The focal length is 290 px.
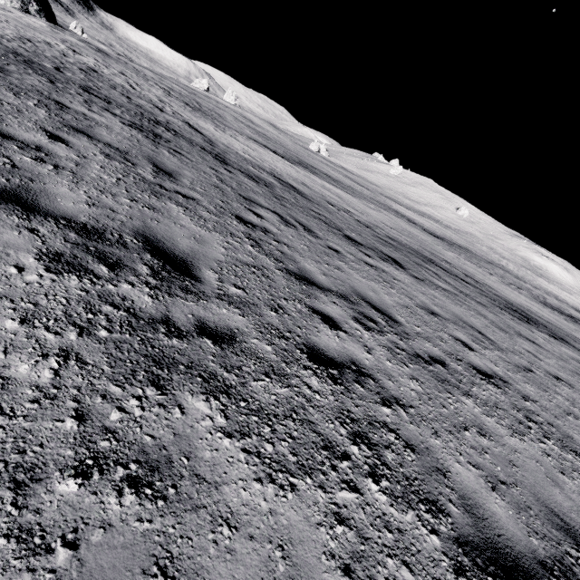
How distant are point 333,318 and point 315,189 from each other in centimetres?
1514

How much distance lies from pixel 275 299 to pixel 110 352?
2.32m

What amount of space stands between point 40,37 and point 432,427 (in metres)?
26.0

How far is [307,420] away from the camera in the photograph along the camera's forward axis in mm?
2586

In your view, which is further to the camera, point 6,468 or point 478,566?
point 478,566

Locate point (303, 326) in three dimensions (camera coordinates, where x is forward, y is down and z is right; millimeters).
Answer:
(3910, 495, 177)

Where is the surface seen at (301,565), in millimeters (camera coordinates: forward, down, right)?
(1653, 1573, 65)

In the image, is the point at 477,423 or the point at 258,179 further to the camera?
the point at 258,179

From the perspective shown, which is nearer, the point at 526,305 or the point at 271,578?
the point at 271,578

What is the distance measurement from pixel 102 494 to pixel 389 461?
2.26 metres

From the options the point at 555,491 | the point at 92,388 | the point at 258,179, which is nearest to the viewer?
the point at 92,388

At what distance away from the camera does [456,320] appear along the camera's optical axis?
8008mm

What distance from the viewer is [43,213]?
322 centimetres

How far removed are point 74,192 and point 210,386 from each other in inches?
137

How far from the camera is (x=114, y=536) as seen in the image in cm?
138

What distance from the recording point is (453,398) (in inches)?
169

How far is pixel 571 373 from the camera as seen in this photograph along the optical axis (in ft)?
29.6

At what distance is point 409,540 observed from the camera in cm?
210

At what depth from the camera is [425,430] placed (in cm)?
330

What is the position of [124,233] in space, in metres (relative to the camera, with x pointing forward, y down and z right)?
(3.68, -0.72, -2.10)

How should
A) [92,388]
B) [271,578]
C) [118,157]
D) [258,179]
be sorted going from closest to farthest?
[271,578] < [92,388] < [118,157] < [258,179]

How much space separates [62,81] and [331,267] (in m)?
11.4

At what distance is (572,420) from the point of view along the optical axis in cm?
578
